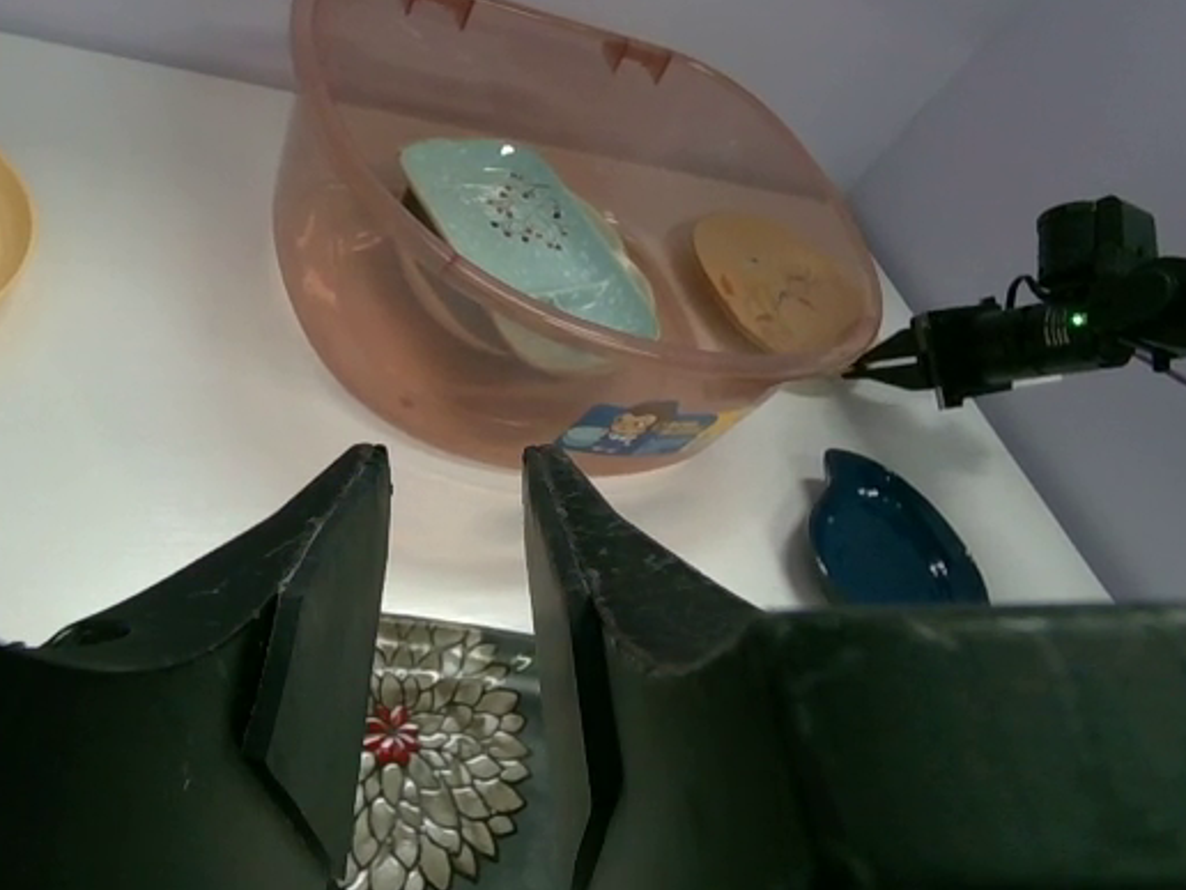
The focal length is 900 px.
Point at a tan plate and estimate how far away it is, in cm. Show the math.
Location: (780, 288)
Endpoints: (734, 316), (805, 244)
Span in the image = √((805 - 734)² + (316 - 244)²) = 101 px
True span ≈ 7.6 cm
Distance from the camera = focal length · true span / span in the image = 900 · 7.6 / 101 = 67.7 cm
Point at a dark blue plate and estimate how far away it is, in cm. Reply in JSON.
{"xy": [886, 548], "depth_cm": 64.6}
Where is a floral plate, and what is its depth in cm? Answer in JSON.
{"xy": [451, 812], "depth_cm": 41.0}
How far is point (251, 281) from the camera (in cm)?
57.6
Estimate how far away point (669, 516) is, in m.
0.602
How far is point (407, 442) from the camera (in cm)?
54.6
